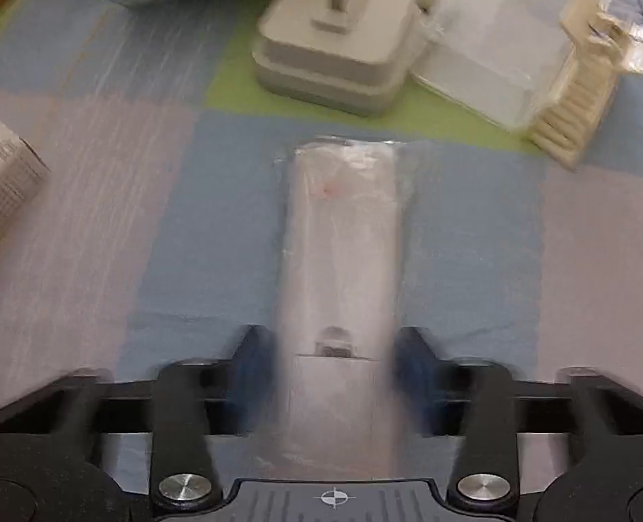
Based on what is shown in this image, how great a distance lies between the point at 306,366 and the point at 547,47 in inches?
7.92

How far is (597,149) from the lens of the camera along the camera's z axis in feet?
0.675

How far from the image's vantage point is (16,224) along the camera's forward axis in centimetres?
23.0

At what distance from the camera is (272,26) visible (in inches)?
8.19

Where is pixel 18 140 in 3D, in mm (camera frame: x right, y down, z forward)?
(-143, -54, 205)

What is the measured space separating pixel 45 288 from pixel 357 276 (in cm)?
15.8

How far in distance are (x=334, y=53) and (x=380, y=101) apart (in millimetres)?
29

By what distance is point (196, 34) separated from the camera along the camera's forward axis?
0.253m

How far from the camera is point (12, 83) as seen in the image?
0.857 feet

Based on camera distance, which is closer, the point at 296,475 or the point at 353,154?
the point at 296,475

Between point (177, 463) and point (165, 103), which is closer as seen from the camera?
point (177, 463)

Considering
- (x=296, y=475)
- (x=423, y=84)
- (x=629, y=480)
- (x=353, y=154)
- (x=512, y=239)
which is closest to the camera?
(x=629, y=480)

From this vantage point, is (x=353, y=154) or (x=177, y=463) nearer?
(x=177, y=463)

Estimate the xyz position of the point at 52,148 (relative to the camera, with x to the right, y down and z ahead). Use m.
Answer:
(-0.144, -0.057, 0.242)

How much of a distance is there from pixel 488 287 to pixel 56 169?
0.707 ft

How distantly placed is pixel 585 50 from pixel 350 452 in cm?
17.8

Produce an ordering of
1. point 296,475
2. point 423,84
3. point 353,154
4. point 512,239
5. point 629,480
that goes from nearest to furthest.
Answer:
point 629,480 → point 296,475 → point 353,154 → point 512,239 → point 423,84

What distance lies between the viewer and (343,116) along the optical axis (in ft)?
0.739

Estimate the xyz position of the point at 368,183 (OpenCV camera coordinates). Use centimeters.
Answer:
(1.5, -2.4, 15.6)

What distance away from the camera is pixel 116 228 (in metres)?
0.222

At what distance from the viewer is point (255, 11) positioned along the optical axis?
25.2 centimetres

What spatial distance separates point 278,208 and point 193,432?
14.9 centimetres

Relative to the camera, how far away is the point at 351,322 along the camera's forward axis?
0.456ft
